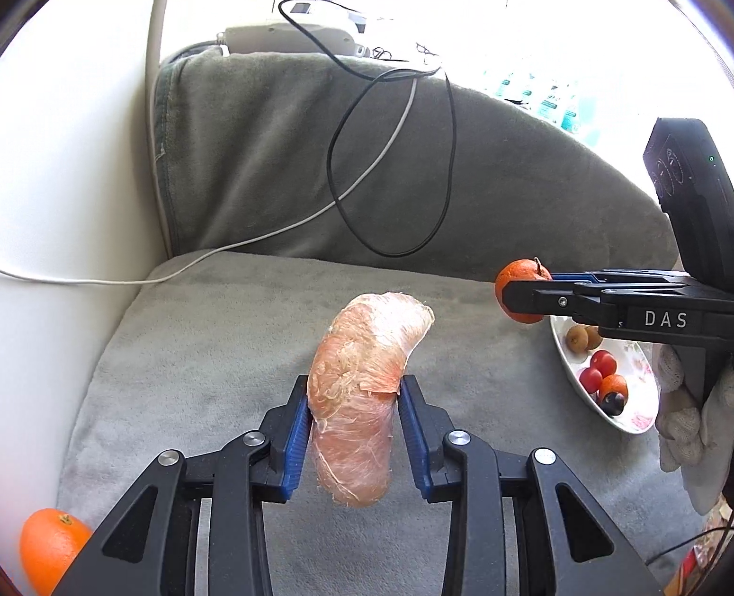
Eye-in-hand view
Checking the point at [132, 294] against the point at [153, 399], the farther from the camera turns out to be the point at [132, 294].
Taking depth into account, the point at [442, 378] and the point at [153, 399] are 8.0 inches apart.
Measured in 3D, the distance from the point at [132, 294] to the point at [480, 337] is 12.4 inches.
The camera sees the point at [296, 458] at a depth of 2.9 inches.
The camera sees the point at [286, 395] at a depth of 6.7 inches.
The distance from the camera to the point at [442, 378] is 8.1 inches.
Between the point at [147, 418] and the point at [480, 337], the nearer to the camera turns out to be the point at [147, 418].
